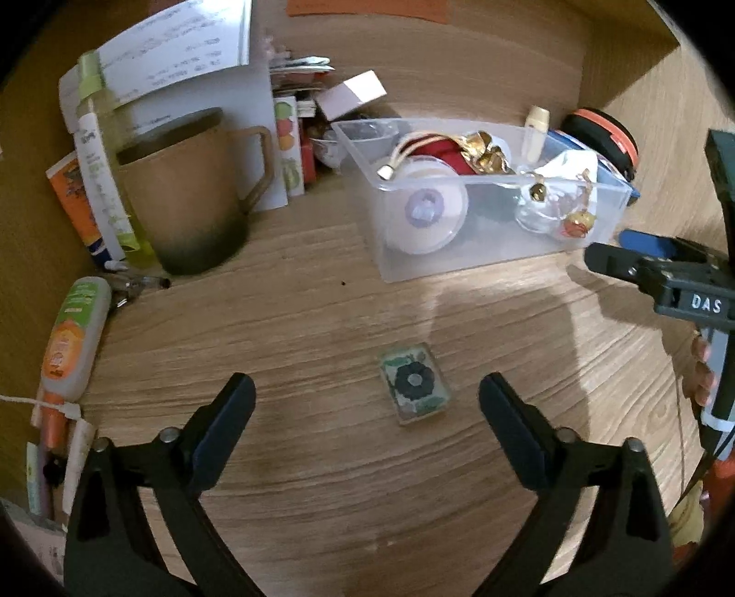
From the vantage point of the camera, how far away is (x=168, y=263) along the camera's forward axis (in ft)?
0.589

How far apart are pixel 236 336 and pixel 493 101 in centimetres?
47.0

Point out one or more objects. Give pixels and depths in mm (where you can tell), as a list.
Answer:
- white paper sheets [183,50]
- orange paper note [367,8]
- tan ceramic mug [189,193]: 150 mm

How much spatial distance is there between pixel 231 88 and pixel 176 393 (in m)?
0.227

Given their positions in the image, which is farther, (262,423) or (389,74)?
(389,74)

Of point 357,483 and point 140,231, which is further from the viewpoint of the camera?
point 140,231

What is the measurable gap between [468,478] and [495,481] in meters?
0.014

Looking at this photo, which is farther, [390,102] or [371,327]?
[390,102]

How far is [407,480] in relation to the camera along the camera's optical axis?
0.103 metres

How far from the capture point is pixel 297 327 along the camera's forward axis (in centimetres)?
16.3

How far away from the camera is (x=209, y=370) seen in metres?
0.140

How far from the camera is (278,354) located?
0.489ft

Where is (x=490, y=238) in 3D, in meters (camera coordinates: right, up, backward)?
(0.084, 0.040, -0.176)

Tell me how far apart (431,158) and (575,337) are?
0.507 ft

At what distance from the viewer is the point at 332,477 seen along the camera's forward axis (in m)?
0.105

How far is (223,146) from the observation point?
158mm

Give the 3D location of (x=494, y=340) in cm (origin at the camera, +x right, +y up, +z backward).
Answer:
(7.6, -2.5, -15.4)

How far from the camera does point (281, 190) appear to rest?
0.822 ft
